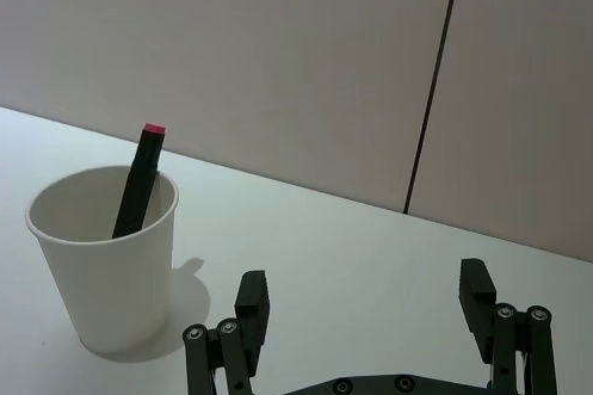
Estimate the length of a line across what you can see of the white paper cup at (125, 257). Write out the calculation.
Actual size ~ 12.7 cm
Endpoints: (86, 171), (158, 328)
Size in pixels = sqrt((158 - 86)**2 + (328 - 171)**2) = 173 px
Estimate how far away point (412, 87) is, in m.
0.46
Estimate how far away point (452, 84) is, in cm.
44.6
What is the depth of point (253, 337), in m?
0.15
